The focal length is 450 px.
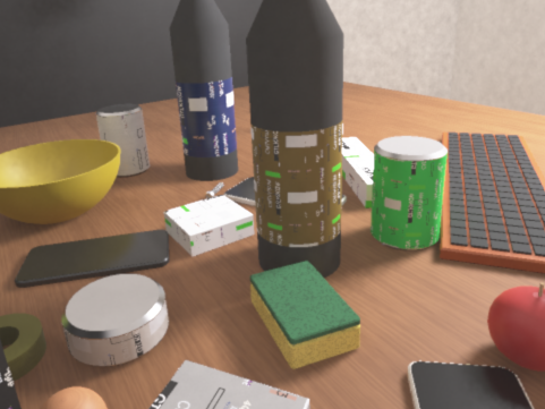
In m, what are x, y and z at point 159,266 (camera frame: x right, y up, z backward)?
(-0.123, -0.066, -0.489)

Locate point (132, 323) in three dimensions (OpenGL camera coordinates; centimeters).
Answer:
(-11.1, -9.2, -35.7)

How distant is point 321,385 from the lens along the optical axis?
1.132ft

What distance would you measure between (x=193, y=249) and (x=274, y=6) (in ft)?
0.892

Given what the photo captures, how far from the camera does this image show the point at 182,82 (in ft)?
2.144

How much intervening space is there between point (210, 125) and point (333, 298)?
14.84 inches

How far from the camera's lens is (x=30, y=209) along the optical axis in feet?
1.765

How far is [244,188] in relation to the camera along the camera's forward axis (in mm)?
659

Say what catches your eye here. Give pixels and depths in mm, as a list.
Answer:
- bottle [296, 117]: 389 mm
- box [209, 224]: 518 mm

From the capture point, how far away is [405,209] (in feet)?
1.587

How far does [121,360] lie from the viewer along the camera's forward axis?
0.360 meters

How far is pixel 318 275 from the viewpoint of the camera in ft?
1.371

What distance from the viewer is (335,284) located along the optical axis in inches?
17.94
